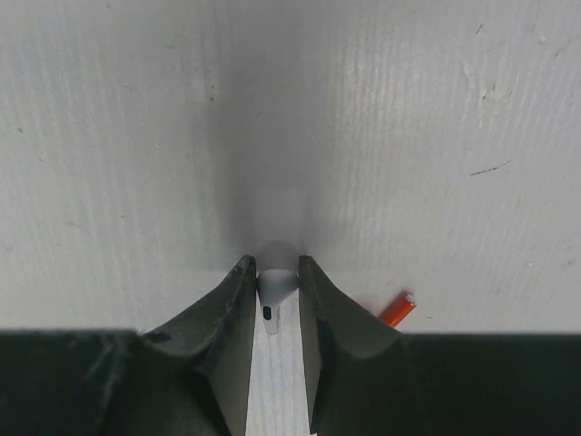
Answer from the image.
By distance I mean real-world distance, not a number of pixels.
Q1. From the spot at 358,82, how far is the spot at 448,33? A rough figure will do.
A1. approximately 0.03 metres

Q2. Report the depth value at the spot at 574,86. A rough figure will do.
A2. approximately 0.13 metres

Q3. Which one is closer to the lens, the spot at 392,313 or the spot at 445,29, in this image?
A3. the spot at 445,29

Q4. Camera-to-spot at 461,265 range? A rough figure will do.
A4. approximately 0.16 metres

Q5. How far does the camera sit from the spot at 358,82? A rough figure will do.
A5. approximately 0.12 metres

